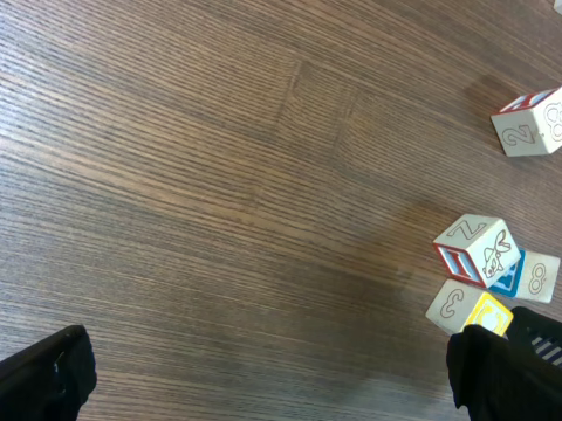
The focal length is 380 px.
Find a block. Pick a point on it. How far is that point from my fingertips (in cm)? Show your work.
Where the fingertips would meet: at (274, 346), depth ≈ 9.5 cm
Block: at (475, 244), depth ≈ 21.1 cm
Forward = object depth - fingertip depth = 21.1 - 9.5 = 11.6 cm
Right of the fingertips ≈ 11.1 cm
Down from the fingertips ≈ -1.5 cm
Distance = √(forward² + right² + down²) = √(11.6² + 11.1² + (-1.5)²) = 16.1 cm
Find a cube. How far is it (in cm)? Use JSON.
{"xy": [535, 123], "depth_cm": 21.7}
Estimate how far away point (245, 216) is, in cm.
20.0
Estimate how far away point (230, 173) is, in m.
0.196
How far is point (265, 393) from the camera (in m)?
0.212
